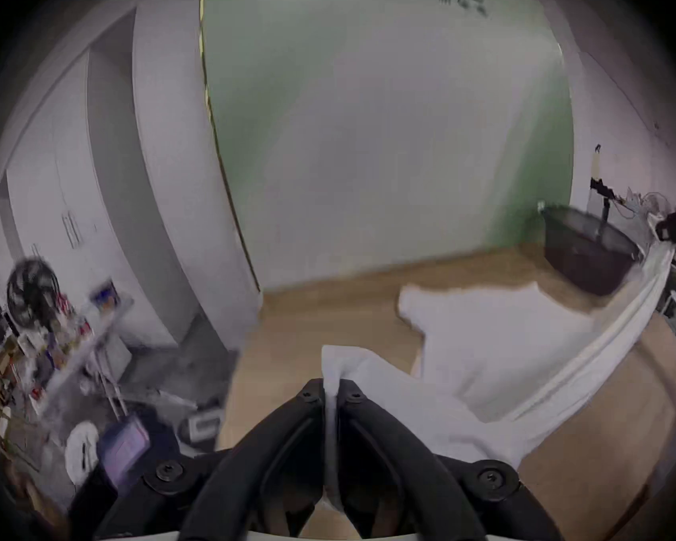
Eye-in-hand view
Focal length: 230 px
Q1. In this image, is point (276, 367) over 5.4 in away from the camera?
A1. yes

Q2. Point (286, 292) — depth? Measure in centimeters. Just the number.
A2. 52.2

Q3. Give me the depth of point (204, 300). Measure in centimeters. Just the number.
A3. 111.6

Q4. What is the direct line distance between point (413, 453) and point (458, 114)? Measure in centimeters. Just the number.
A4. 60.6

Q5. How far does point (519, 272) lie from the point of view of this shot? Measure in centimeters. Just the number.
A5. 47.5

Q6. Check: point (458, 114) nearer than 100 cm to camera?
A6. yes

